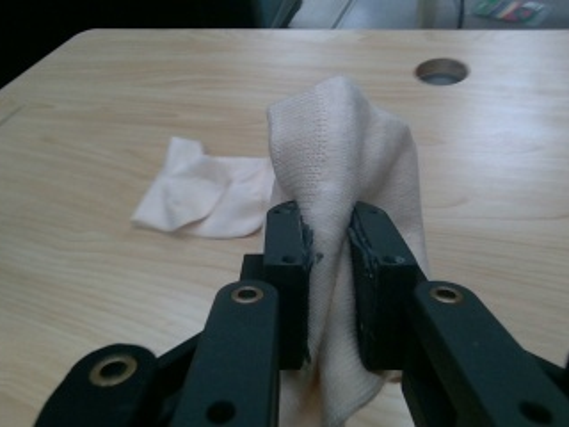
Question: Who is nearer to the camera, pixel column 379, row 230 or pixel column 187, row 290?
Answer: pixel column 379, row 230

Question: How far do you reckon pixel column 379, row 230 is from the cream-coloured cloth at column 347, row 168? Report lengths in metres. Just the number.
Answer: 0.020

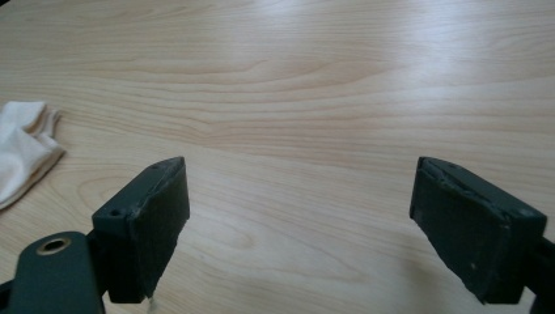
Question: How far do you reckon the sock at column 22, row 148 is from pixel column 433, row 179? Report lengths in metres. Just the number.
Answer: 0.246

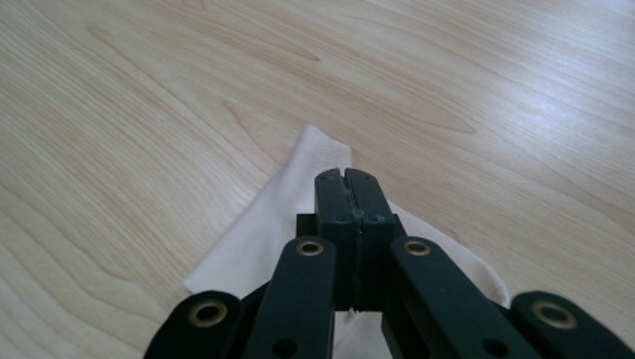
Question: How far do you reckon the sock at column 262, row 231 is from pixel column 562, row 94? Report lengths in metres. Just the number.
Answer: 0.184

